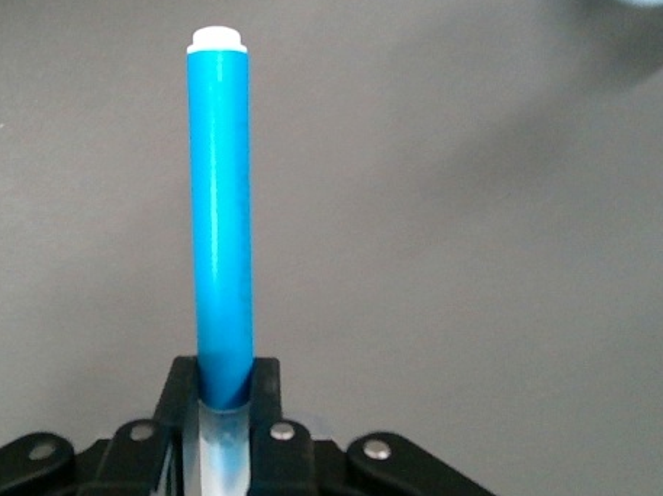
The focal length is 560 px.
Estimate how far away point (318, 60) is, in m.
0.338
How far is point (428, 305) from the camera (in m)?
0.372
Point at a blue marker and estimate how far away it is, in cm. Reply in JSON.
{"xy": [219, 61], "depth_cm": 13.4}
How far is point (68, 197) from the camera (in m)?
0.346
